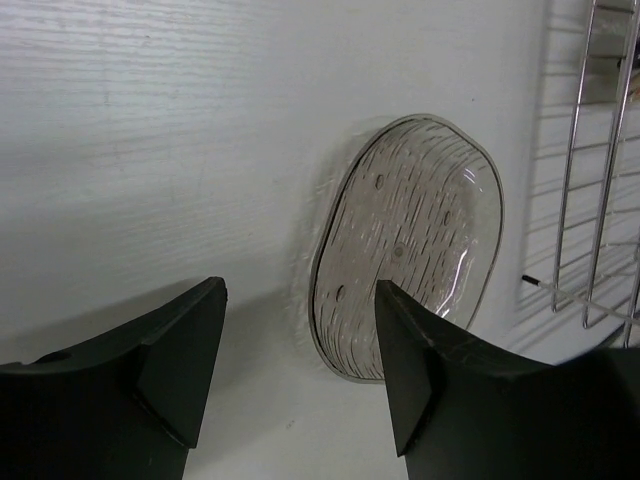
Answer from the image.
1. What's the camera's distance to the surface at (57, 114)?
That's 0.125 meters.
2. Need to know the nearer one: the surface at (145, 282) or the surface at (378, 71).
The surface at (145, 282), by the look of it.
3. Measure the straight-line distance from the surface at (145, 282) to the surface at (442, 453).
My estimate is 0.122 meters.
